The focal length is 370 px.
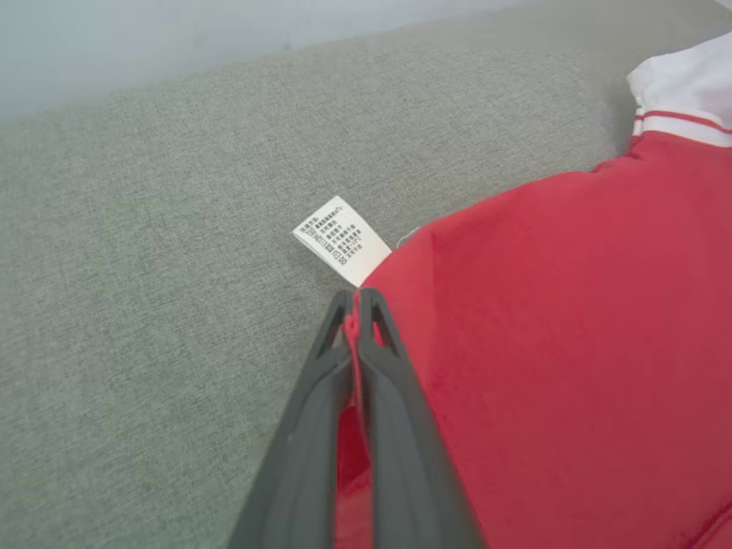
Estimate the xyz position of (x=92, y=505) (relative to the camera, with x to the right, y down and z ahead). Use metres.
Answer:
(-0.090, 0.076, 0.111)

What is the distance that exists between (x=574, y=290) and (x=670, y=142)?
0.476ft

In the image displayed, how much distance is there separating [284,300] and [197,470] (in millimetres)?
70

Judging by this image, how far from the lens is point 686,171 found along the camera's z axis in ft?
0.76

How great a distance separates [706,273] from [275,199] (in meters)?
0.23

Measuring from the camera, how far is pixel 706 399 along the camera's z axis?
0.17 meters

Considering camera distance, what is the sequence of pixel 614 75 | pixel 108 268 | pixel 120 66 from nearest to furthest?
pixel 108 268, pixel 614 75, pixel 120 66

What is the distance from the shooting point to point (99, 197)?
0.552ft

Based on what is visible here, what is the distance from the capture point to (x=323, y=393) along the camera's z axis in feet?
0.24

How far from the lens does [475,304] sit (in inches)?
6.82

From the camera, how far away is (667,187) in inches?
8.79

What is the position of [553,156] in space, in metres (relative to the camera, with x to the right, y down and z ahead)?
(0.112, -0.070, 0.225)

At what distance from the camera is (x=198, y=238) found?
6.44 inches

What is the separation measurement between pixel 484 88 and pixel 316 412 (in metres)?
0.25

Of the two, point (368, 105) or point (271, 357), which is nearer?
point (271, 357)

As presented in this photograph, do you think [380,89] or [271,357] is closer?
[271,357]

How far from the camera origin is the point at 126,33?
0.31 metres

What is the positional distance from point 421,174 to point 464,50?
5.55 inches

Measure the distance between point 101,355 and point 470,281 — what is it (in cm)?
15.9

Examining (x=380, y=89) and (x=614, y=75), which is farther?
(x=614, y=75)

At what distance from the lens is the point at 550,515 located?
0.443 ft

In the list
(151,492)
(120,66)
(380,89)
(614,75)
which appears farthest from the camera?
(120,66)

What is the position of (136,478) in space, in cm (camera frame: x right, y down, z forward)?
(-7.8, 6.9, 11.7)
